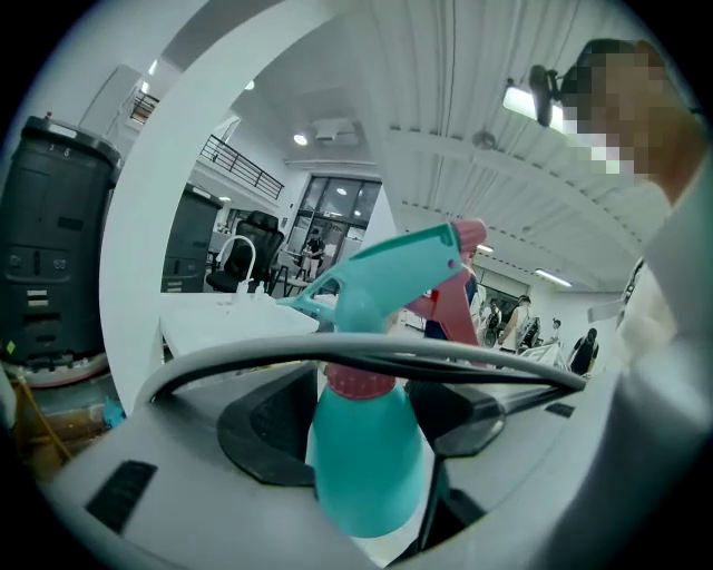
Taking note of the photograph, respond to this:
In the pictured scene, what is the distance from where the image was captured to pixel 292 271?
7.800 ft

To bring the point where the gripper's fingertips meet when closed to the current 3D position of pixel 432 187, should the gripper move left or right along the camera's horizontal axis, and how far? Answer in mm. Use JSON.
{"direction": "right", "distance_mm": 1182}

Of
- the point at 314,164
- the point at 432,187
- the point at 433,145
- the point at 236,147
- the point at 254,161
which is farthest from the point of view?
the point at 314,164

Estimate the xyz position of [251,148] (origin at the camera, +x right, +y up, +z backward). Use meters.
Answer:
(-3.908, 4.884, -4.470)

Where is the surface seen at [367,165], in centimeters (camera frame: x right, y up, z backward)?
(27.1, 426.1, -532.4)

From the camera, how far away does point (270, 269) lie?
164.9 cm

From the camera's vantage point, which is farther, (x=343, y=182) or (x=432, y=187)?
(x=343, y=182)

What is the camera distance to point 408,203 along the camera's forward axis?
321.9cm

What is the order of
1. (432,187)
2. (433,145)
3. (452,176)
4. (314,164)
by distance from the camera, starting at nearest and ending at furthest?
(433,145)
(452,176)
(432,187)
(314,164)

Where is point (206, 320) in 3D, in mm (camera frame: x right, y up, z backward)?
(-580, -139, -502)

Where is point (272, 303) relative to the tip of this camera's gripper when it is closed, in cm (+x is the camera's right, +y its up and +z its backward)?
(-56.4, -7.4, -89.1)

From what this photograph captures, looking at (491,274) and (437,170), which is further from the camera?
(491,274)

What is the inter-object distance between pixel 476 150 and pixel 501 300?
16.249ft

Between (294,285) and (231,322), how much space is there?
5.155 feet

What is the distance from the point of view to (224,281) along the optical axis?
1168mm

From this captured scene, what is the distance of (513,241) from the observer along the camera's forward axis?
108.31 inches

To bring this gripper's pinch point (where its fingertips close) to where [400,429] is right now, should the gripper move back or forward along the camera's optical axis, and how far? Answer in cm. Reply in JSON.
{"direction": "back", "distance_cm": 4.4}

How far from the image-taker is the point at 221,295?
748 millimetres

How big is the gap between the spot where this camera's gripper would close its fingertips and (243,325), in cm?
71.4

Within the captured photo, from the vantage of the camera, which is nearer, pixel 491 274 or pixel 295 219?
pixel 491 274

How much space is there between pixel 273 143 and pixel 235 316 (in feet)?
25.32

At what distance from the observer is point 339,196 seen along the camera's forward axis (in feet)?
20.11

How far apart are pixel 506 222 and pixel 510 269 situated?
2.82 meters

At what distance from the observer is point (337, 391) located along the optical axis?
0.07 metres

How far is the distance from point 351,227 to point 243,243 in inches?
193.72

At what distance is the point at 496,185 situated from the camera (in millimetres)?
1690

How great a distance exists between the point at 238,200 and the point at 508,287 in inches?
391.55
